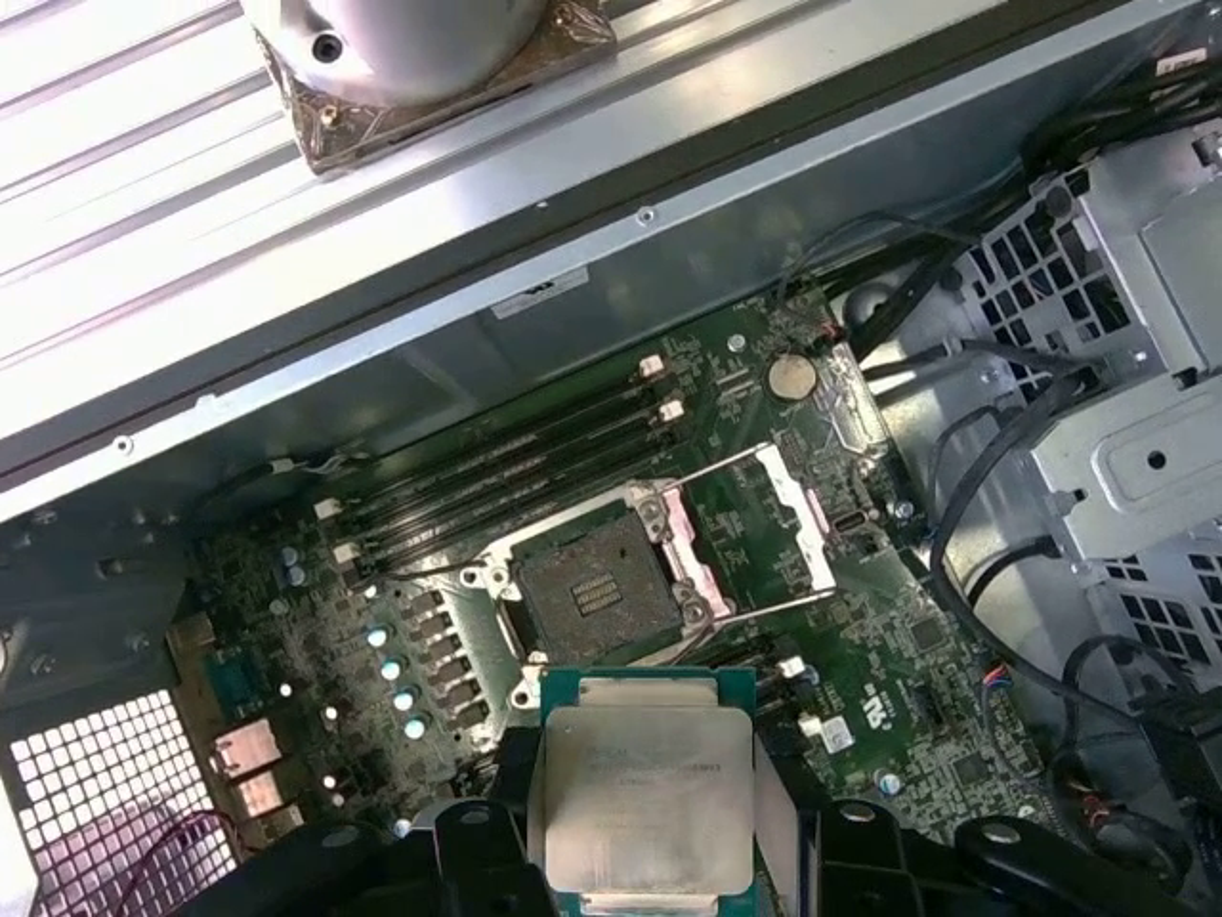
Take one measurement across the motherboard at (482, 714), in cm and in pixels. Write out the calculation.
True size ≈ 29.3 cm
Edge pixels: (242, 804), (920, 550)
Apparent size = sqrt((920 - 242)^2 + (804 - 550)^2) = 724 px
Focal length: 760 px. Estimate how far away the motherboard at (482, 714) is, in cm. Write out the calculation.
Depth = focal length * true size / apparent size = 760 * 29.3 / 724 = 30.8 cm
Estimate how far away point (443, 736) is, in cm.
32.0
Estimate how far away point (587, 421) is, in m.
0.33
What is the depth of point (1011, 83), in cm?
18.5
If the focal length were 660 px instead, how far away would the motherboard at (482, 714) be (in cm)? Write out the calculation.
Depth = focal length * true size / apparent size = 660 * 29.3 / 724 = 26.7 cm
